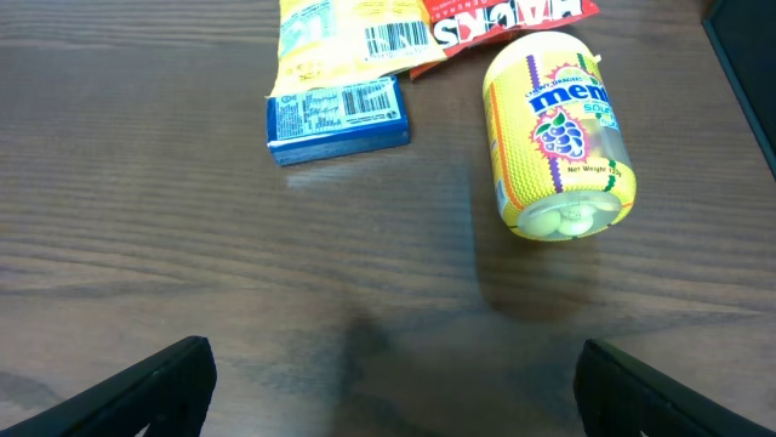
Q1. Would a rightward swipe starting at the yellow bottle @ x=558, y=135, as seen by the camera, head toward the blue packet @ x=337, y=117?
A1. no

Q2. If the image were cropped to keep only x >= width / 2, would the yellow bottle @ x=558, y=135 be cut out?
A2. no

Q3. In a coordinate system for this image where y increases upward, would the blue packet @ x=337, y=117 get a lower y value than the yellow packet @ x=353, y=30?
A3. yes

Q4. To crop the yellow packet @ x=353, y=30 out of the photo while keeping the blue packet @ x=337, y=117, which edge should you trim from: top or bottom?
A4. top

